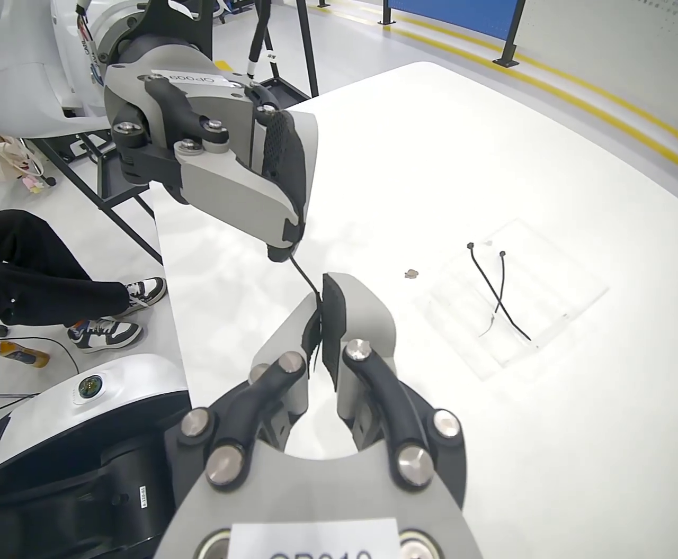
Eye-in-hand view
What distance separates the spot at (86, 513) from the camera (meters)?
0.435 m
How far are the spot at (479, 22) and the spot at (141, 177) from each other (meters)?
2.219 m
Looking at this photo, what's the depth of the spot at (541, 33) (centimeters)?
119.0 cm
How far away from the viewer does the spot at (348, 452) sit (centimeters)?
18.9 cm
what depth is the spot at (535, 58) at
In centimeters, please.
128.6 cm
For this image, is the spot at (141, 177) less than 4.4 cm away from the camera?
no
